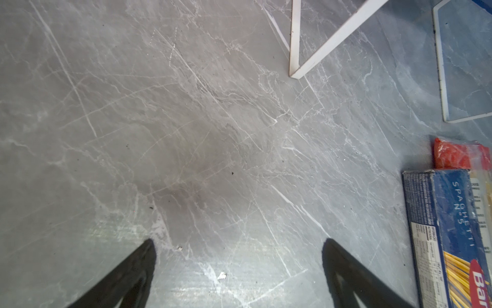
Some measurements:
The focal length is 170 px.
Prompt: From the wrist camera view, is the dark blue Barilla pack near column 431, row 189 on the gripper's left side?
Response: No.

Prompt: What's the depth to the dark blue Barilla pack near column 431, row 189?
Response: The picture puts the dark blue Barilla pack near column 431, row 189 at a depth of 20.6 cm.

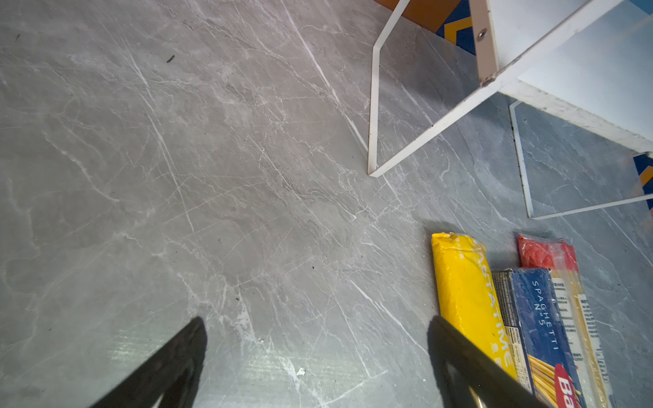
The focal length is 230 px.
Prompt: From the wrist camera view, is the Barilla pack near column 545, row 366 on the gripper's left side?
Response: No.

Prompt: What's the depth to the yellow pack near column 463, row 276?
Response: The picture puts the yellow pack near column 463, row 276 at a depth of 25.9 cm.

